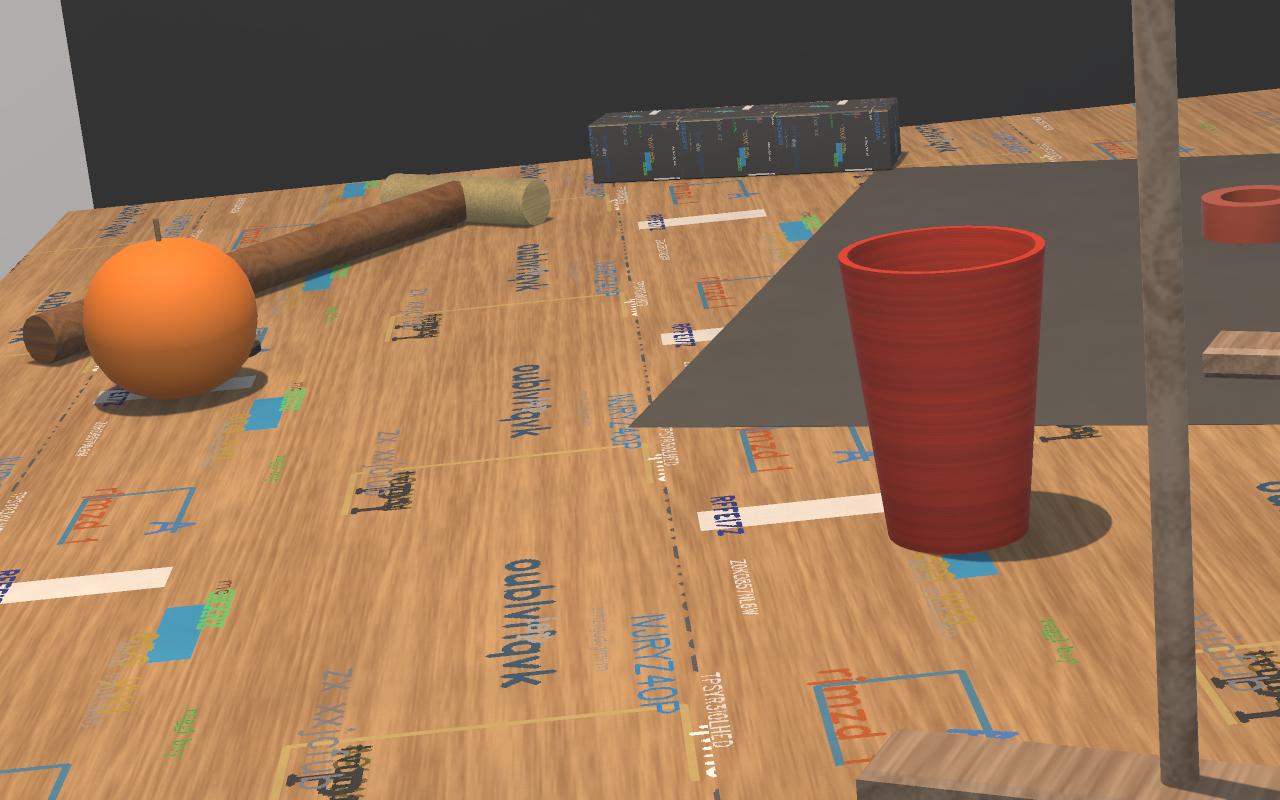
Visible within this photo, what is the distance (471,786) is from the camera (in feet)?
2.128

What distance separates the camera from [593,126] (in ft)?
4.828

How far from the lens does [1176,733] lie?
0.576m

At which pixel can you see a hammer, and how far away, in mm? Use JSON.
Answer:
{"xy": [339, 241], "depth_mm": 1305}

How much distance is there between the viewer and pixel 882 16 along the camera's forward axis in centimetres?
169.4

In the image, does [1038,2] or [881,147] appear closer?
[881,147]

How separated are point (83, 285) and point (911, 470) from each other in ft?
2.269

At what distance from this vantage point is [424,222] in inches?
53.55

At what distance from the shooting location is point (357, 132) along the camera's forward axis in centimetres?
170.1

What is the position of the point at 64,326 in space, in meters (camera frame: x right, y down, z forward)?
(-0.281, -0.036, 1.154)

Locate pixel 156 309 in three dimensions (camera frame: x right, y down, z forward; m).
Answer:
(-0.212, -0.040, 1.035)

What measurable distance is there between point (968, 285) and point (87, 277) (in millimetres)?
737

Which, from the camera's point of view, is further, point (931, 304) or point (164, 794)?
point (931, 304)

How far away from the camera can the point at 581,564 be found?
81.2 centimetres

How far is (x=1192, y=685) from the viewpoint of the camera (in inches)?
22.58

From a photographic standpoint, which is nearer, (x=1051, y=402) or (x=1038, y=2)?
(x=1051, y=402)

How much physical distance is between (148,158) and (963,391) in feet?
3.463

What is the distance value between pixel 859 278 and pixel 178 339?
0.385 m
